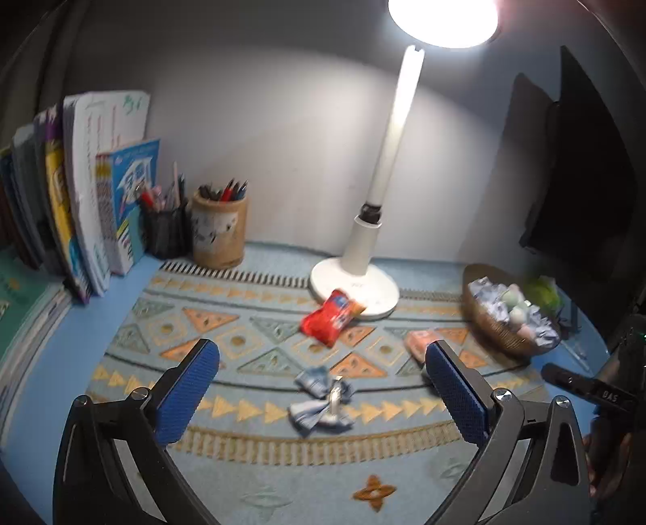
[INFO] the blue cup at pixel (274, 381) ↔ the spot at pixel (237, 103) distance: no blue cup in view
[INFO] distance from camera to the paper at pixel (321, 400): 24.6 centimetres
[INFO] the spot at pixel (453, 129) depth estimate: 37.4 centimetres
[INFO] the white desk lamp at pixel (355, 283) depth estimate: 42.3 centimetres
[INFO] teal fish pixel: not in frame
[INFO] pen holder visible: 1
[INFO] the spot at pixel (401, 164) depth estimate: 41.4 centimetres
